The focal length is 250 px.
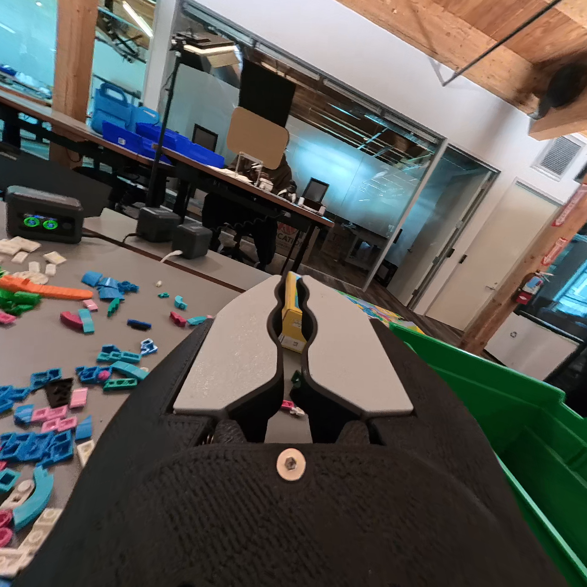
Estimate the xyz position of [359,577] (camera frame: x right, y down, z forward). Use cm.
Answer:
(1.0, 4.3, 3.7)

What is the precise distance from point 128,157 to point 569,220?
3.958 m

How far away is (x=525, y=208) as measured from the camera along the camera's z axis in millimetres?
3731

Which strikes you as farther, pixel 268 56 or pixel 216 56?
pixel 268 56

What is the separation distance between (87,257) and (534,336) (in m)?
4.619

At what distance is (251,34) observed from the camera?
296.1cm

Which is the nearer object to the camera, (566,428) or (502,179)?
(566,428)

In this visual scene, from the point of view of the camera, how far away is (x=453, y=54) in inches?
116.76

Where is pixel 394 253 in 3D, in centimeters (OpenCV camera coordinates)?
(202.7, -80.3, 495.4)

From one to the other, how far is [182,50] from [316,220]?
1106 millimetres

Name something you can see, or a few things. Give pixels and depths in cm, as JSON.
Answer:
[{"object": "yellow box", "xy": [292, 317], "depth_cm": 33.7}, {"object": "green bin", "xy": [508, 412], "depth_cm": 25.9}]

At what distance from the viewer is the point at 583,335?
3.604 metres

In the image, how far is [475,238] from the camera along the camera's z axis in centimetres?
388.7

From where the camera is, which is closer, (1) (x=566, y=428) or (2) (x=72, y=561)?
(2) (x=72, y=561)

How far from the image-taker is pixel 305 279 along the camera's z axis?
0.396ft

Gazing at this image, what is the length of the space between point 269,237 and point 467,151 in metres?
3.270

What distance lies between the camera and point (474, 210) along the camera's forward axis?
3733 millimetres

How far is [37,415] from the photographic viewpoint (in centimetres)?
16.1
